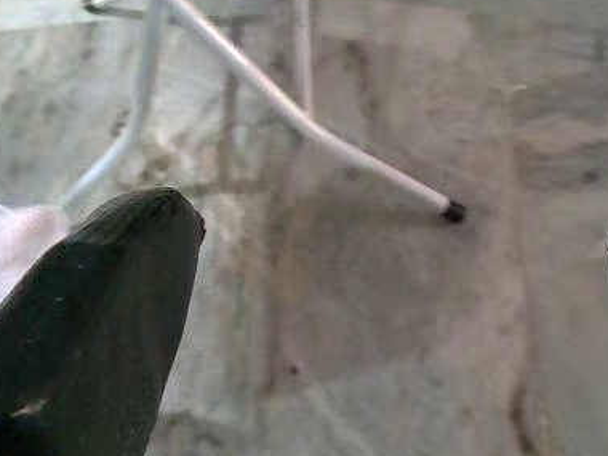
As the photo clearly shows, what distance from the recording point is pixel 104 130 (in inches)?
41.33

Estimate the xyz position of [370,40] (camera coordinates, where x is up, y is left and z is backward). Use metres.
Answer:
(0.309, -0.111, -1.058)

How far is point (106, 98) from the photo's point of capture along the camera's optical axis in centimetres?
108.9

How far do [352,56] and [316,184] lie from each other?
0.256 m

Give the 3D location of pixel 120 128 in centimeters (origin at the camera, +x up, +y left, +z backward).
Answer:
(15.5, 28.4, -104.6)

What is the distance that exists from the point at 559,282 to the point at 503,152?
211 millimetres

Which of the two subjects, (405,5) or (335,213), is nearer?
(335,213)

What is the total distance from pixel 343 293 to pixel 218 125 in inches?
13.73

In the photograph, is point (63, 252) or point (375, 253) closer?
point (63, 252)

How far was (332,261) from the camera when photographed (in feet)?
2.812

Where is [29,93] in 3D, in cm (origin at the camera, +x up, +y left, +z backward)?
(22.4, 45.2, -112.3)

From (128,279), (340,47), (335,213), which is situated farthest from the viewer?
(340,47)

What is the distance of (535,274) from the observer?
2.646ft

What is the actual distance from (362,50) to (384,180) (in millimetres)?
267

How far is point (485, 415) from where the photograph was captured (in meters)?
0.731

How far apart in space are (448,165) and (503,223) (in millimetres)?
118

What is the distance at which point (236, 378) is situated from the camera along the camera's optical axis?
0.797 meters

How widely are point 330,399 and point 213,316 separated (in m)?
0.187

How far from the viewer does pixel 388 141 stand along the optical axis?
944mm

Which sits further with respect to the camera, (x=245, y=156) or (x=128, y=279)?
(x=245, y=156)

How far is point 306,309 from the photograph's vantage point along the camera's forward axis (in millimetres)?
827

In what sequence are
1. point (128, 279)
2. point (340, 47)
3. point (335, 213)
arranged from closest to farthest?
point (128, 279)
point (335, 213)
point (340, 47)

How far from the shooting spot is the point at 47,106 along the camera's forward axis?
1.100m
